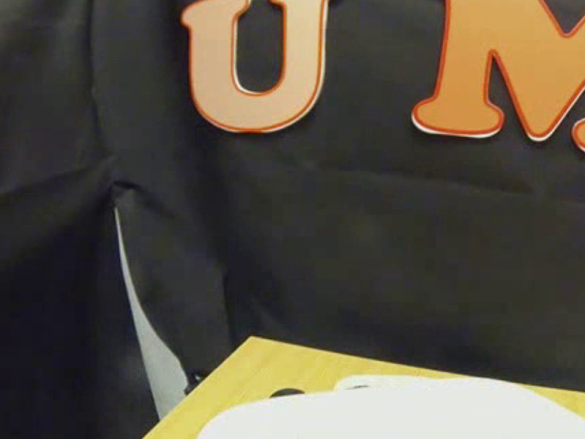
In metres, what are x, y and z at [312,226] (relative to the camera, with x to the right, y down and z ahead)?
(0.030, 0.012, 0.678)

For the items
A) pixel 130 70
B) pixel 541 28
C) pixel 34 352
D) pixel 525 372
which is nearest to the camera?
pixel 541 28

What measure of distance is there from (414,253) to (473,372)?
24.1 cm

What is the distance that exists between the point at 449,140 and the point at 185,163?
49.0 cm

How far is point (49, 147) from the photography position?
718 mm

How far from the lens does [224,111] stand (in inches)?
27.88

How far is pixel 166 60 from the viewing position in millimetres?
759

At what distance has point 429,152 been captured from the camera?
0.555m

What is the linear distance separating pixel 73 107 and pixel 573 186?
0.863 metres

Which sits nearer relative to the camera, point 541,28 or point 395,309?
point 541,28

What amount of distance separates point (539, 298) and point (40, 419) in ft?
2.990

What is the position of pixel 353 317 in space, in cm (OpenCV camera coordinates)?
(9.7, 18.1, 68.5)

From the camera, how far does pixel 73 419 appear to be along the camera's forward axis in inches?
29.49

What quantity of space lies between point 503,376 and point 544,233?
0.901 feet

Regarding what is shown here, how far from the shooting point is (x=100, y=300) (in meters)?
0.847

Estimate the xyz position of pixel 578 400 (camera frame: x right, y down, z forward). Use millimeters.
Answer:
(391, 272, 456)

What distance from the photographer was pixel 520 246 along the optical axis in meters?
0.523

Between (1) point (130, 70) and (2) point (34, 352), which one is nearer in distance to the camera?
(2) point (34, 352)

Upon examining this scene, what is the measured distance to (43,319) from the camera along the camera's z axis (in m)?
0.704

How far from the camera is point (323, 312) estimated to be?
71.7 cm

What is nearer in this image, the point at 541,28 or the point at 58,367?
the point at 541,28

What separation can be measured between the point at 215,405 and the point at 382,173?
427mm

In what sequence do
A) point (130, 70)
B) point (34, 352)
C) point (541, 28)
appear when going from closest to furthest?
point (541, 28)
point (34, 352)
point (130, 70)
